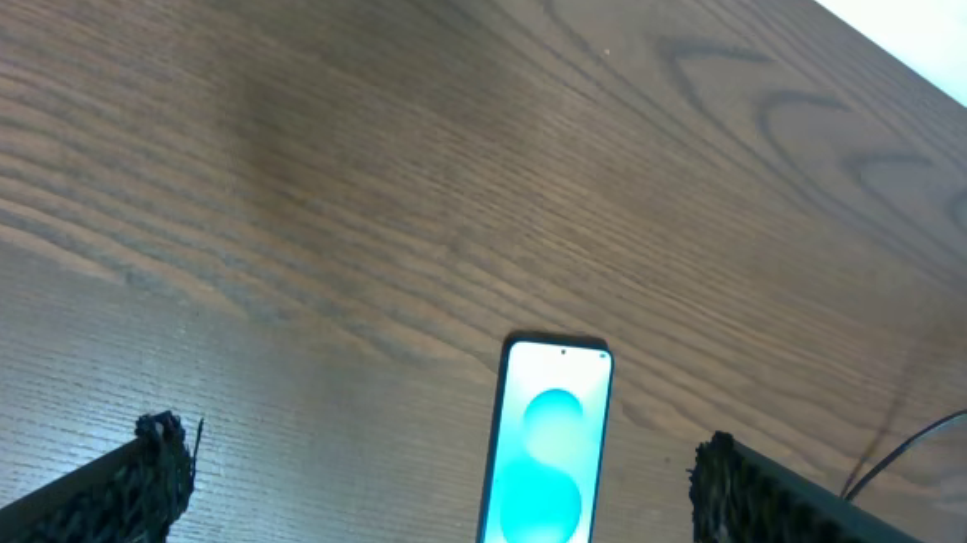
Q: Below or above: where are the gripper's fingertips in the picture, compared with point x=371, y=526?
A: above
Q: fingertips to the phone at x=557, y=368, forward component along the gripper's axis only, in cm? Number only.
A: 19.7
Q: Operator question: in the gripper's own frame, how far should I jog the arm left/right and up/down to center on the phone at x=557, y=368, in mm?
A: right 70, then down 119
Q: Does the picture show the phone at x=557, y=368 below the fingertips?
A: no
